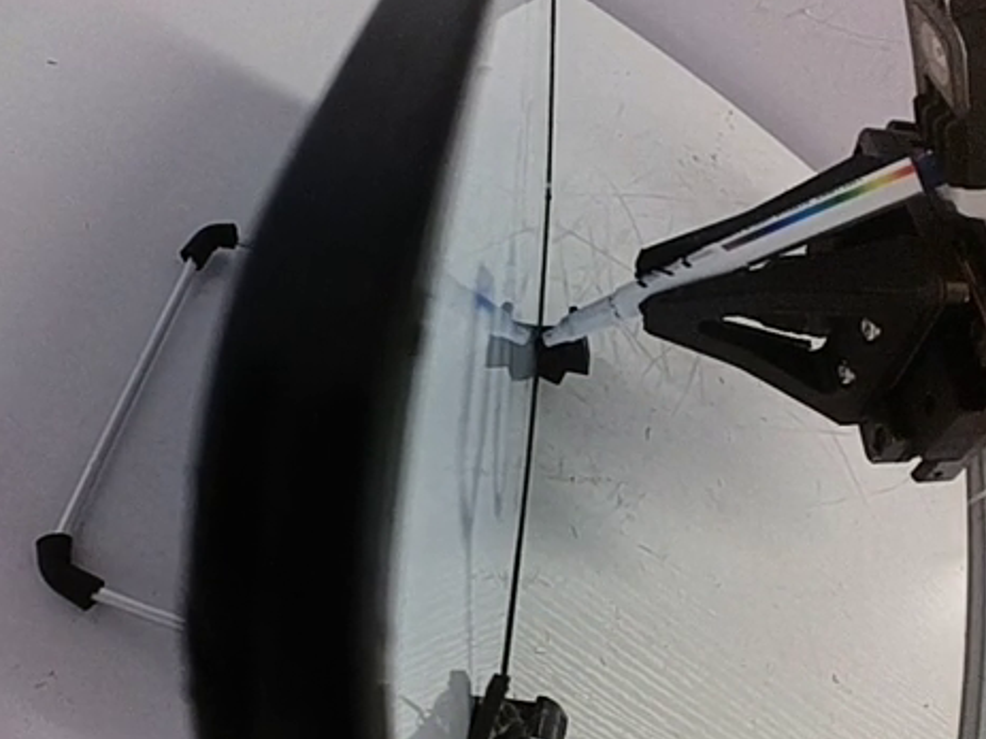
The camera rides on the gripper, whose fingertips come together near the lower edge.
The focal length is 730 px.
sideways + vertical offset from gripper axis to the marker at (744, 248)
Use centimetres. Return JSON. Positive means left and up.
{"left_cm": -8.2, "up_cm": 3.4}
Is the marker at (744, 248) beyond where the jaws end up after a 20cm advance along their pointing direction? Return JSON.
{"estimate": false}
